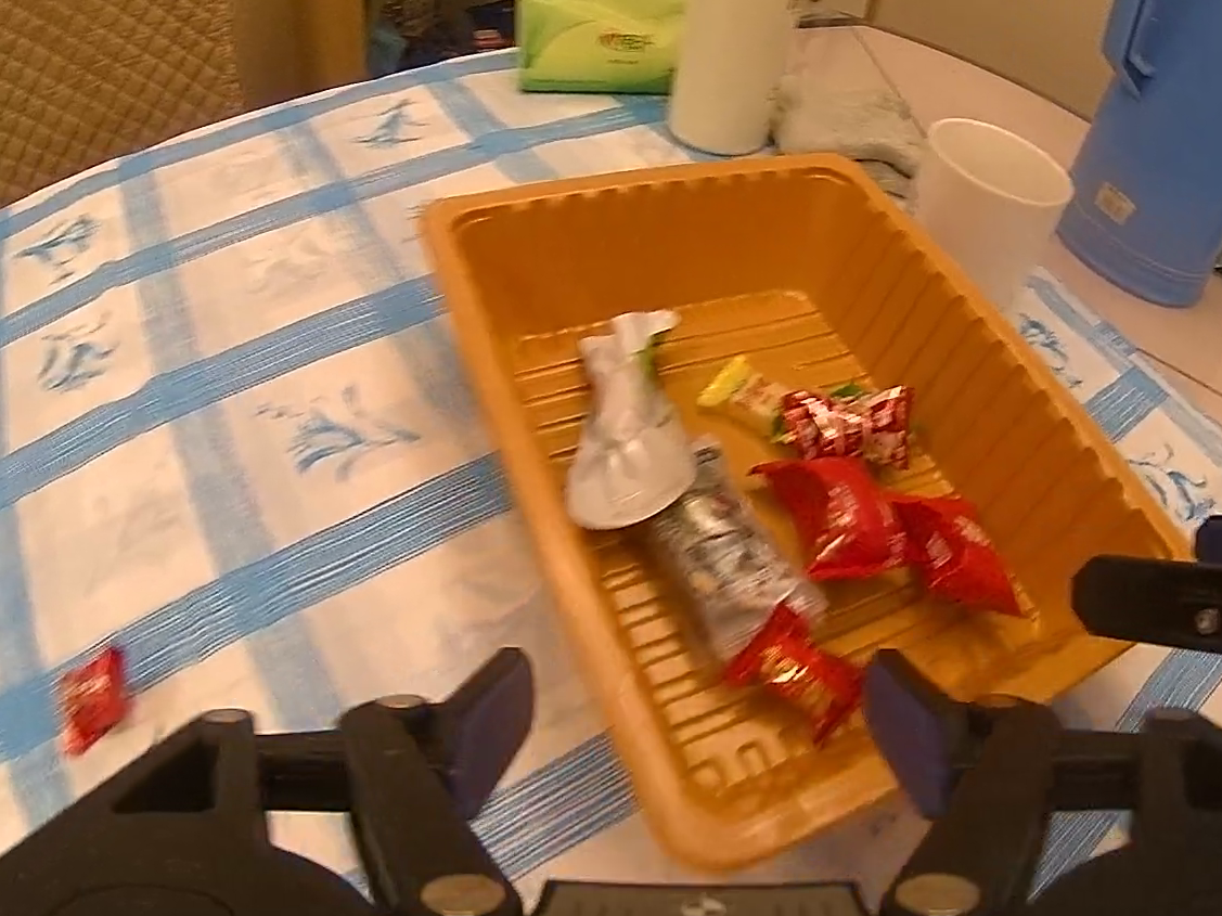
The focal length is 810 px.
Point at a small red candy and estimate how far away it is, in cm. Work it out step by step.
Pixel: (792, 671)
Opposite edges: (752, 637), (846, 720)
Apparent span = √((846 - 752)² + (720 - 637)²) = 125 px
Physical span ≈ 4.2 cm
Distance = focal length × physical span / apparent span = 810 × 4.2 / 125 = 27.2 cm
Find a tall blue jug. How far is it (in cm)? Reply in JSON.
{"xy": [1220, 42], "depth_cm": 35.7}
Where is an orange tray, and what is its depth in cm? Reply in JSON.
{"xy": [949, 292], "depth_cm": 33.3}
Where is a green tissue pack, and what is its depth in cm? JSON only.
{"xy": [604, 31], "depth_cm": 48.3}
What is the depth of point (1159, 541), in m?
0.26
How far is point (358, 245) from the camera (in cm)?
38.5
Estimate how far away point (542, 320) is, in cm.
35.6
